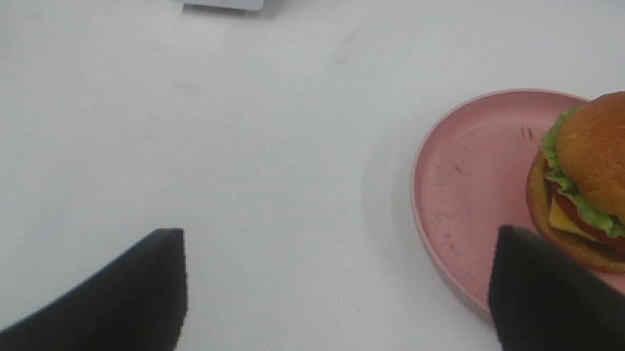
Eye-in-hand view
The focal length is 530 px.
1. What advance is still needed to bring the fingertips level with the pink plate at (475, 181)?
0.264 metres
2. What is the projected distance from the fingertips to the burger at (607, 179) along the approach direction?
0.168 metres
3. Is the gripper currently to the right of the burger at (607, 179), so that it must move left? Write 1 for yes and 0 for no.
0
